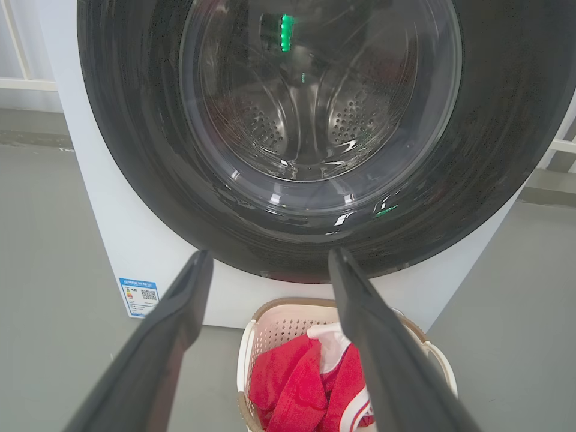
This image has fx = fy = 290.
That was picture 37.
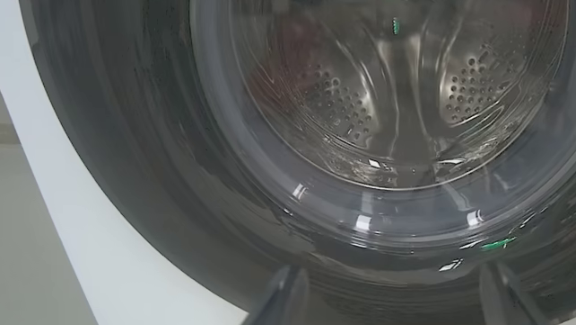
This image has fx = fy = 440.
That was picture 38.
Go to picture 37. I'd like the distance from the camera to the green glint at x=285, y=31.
342 mm

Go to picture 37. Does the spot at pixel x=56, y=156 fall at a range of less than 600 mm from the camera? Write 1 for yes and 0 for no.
0

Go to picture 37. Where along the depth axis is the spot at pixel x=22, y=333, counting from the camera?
500 mm

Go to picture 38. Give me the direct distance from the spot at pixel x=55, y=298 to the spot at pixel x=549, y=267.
736 mm

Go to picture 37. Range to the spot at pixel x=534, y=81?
306 mm

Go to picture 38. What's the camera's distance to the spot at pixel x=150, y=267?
443 mm

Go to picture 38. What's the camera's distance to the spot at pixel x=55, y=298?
758 mm

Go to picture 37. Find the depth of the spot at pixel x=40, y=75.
978 mm

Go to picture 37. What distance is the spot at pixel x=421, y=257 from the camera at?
407 mm

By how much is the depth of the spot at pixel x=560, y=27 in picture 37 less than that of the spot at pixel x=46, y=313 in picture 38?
463 mm

